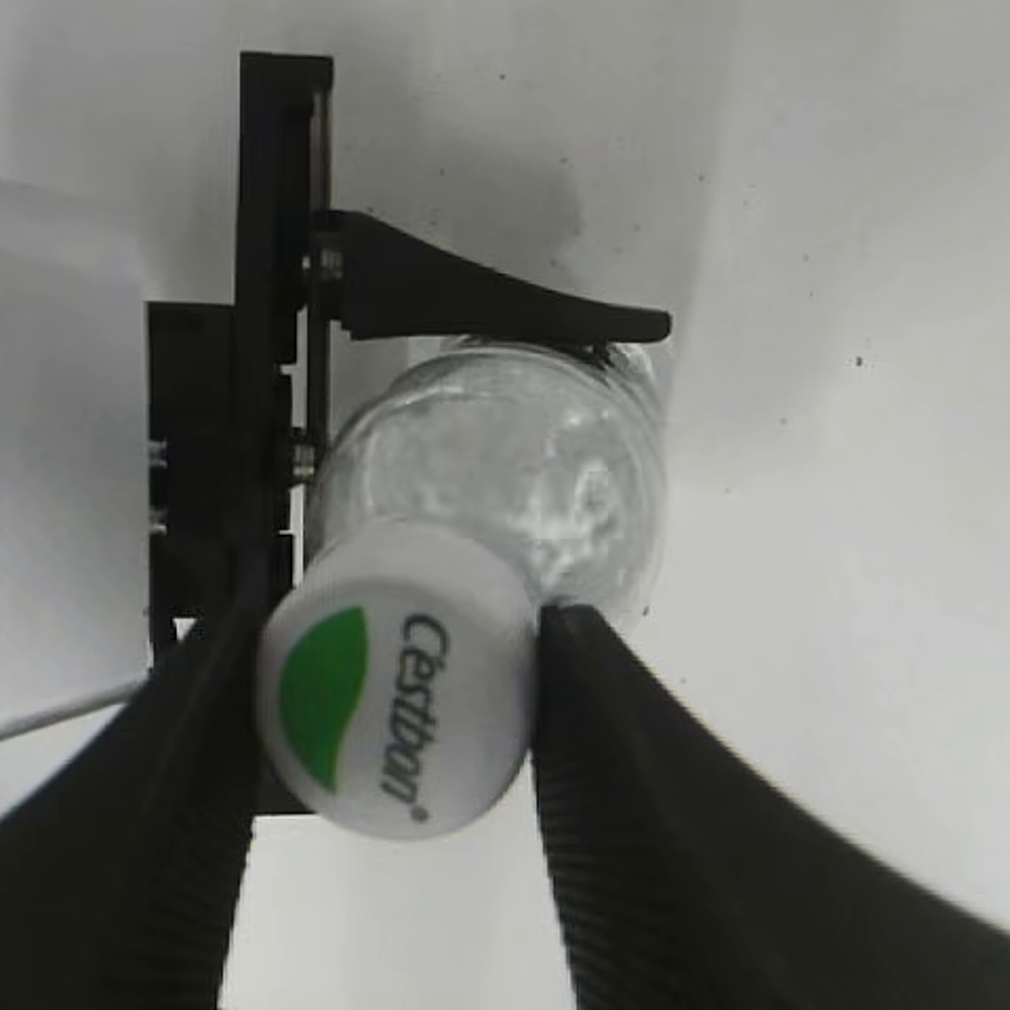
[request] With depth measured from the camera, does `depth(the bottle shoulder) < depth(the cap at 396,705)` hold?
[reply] No
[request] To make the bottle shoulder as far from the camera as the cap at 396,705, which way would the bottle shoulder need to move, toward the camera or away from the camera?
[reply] Toward the camera
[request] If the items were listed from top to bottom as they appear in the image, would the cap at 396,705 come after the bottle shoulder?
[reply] Yes
